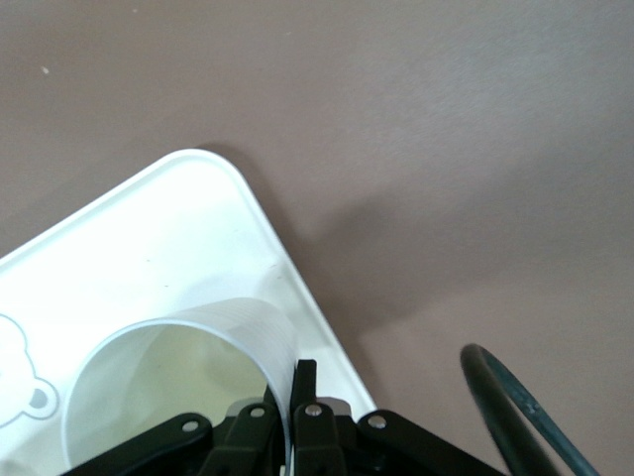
From the point at (499, 217) to the cup near (178, 377) it is 193 mm.
From the lens, the cup near (178, 377) is about 187 mm away.
Of the point at (551, 375) and the point at (532, 18), the more remote from the camera is the point at (551, 375).
The vector from the point at (532, 18) to the point at (445, 87) has a length of 56 mm.
The estimated depth of the point at (401, 412) from the camera is 244 mm.
The point at (445, 87) sits 210 mm from the camera.
Measured in 3D, the distance from the point at (551, 375) to the point at (508, 383) is 29 mm.
